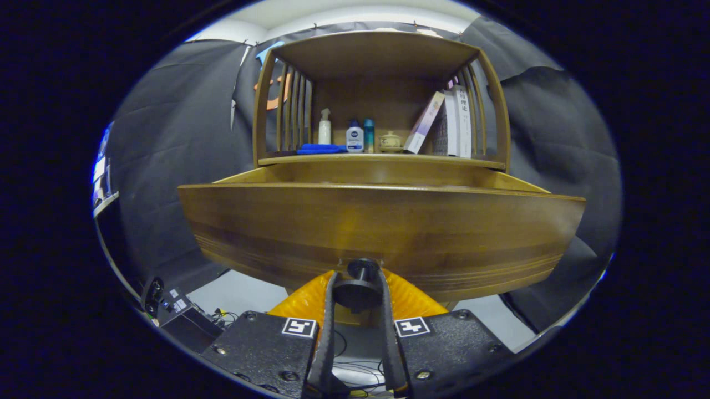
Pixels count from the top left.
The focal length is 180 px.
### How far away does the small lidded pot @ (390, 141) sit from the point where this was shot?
Roughly 53.3 centimetres from the viewpoint.

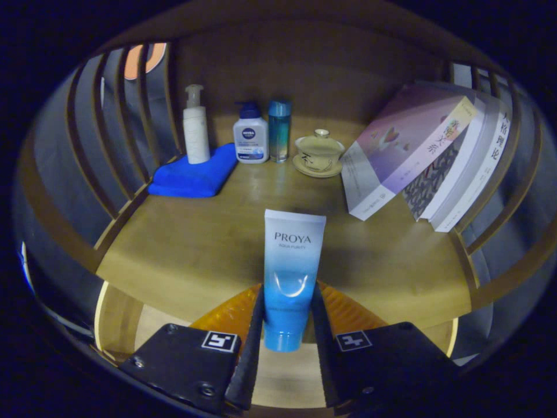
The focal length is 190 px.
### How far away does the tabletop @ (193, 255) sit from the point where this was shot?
Roughly 16.5 centimetres from the viewpoint.

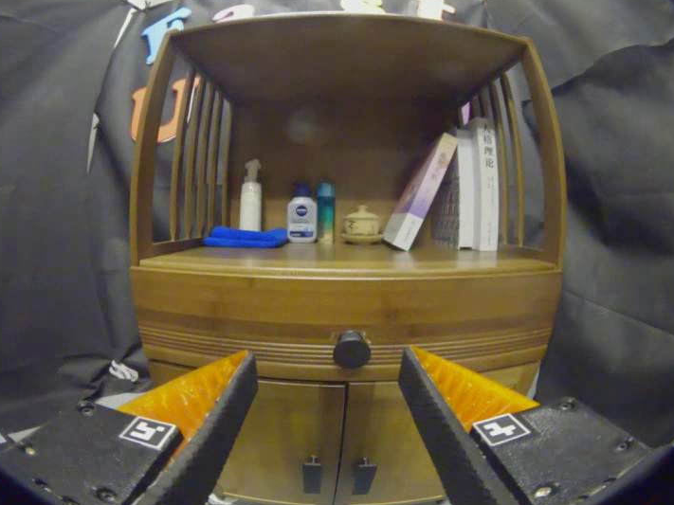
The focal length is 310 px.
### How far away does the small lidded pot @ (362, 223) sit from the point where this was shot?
Roughly 57.3 centimetres from the viewpoint.

